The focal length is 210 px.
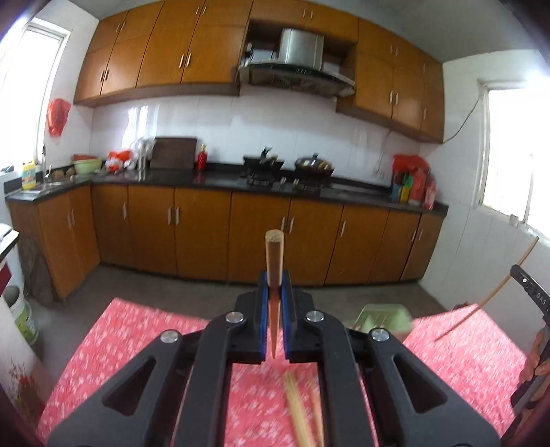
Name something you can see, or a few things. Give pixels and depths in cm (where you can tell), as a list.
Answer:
- red floral cloth (138, 344): 30.2 cm
- pale green holder (381, 316): 31.4 cm
- bamboo chopstick (274, 274)

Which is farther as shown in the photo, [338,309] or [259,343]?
[338,309]

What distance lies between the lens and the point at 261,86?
1559 millimetres

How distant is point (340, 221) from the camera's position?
4.699 ft

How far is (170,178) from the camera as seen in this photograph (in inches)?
51.87

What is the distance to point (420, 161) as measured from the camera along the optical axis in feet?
5.663

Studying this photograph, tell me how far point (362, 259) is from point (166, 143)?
1.914 metres

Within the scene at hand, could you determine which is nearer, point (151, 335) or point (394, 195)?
point (151, 335)

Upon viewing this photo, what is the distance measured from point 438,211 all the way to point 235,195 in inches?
69.74

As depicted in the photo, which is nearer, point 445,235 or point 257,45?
point 257,45

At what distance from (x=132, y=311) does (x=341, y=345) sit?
49.6 centimetres

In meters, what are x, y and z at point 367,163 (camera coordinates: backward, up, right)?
(-1.880, 0.597, 0.919)

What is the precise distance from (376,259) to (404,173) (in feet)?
3.101

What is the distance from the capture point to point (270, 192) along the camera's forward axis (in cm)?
130.9

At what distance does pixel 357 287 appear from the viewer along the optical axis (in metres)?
1.686

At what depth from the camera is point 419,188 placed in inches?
63.46

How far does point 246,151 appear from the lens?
173.7cm

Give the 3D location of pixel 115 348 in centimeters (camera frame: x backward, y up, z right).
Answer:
(-26.9, -24.2, -31.0)
